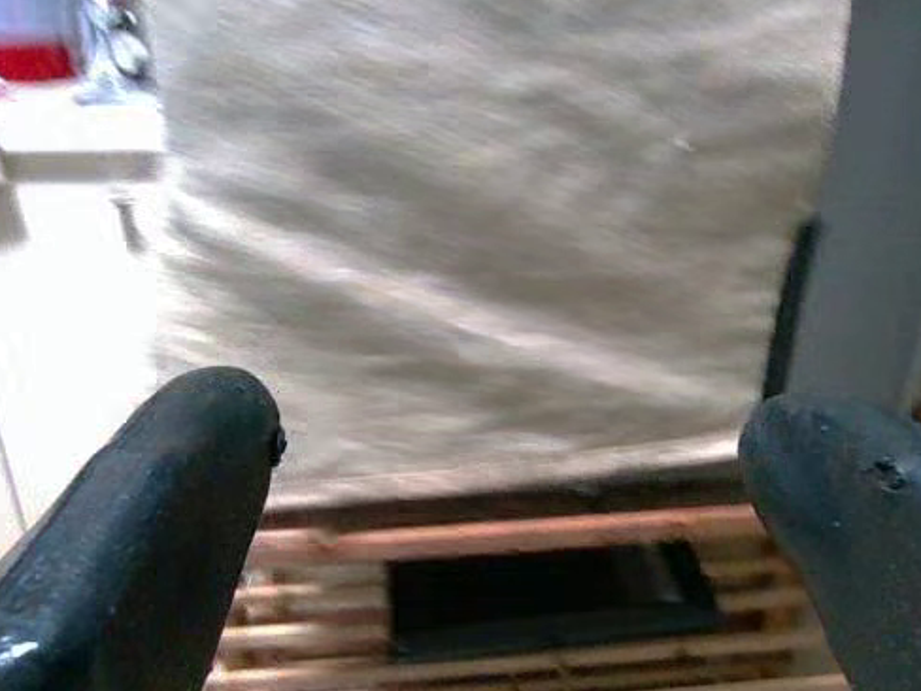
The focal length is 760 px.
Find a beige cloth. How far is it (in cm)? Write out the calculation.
Pixel: (499, 153)
Edge pixels: (176, 206), (810, 206)
Size in the image = 810 - 176 = 634 px
Actual size ≈ 29.7 cm
Depth = focal length * actual size / size in the image = 760 * 29.7 / 634 = 35.6 cm
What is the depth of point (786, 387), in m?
0.407
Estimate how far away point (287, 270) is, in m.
0.353
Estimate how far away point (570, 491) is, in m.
0.423
